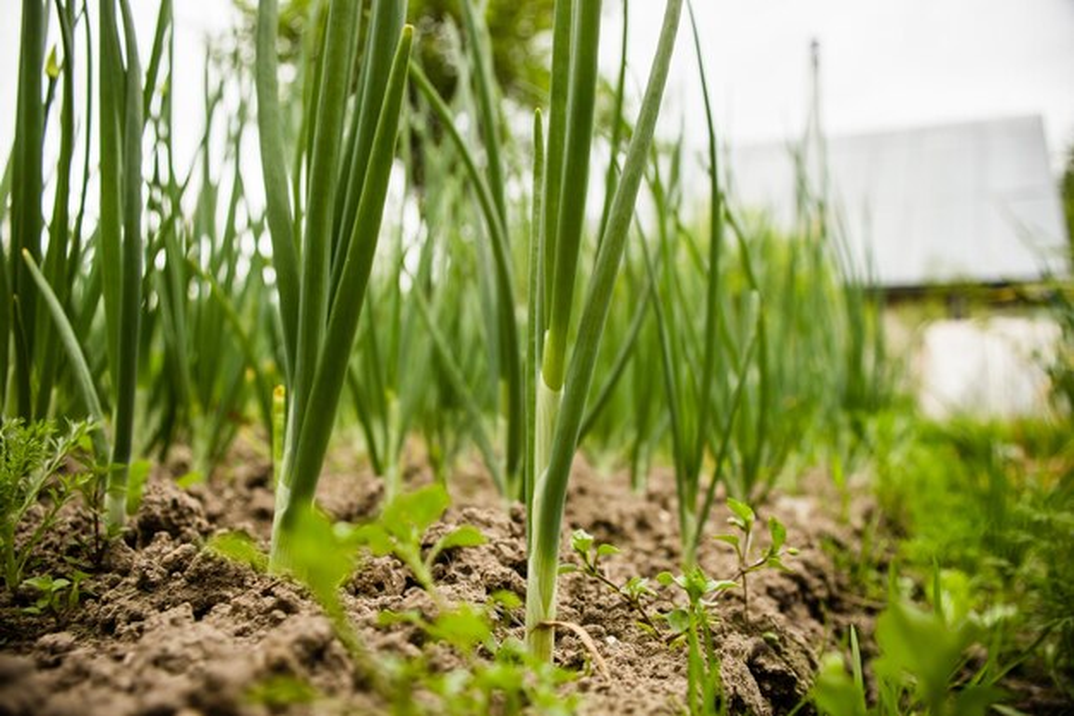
### Please compute the straight-line distance between the tiny green seedling in soil @ (412, 533) and the surface at (191, 589). I need it in centimetres. Number only.
15.4

### Looking at this photo, is the surface at (338, 62) farther from the camera than the tiny green seedling in soil @ (412, 533)? Answer yes or no.
Yes

### Is the surface at (122, 273) more than 80 centimeters from where the picture was taken? Answer yes or no.
No

### Estimate depth: the surface at (191, 589). I need it in centimetres. Number only.
46.7

### The surface at (338, 62) and the surface at (117, 129): distance in centimetres? Number only.
14.2

